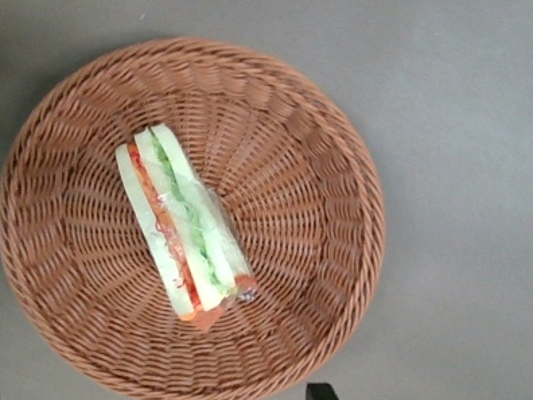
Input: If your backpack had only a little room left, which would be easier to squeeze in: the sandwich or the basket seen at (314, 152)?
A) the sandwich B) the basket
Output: A
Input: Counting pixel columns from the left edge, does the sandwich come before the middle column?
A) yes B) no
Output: A
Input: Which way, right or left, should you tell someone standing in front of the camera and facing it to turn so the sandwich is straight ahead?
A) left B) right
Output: B
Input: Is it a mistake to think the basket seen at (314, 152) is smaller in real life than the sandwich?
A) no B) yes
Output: B
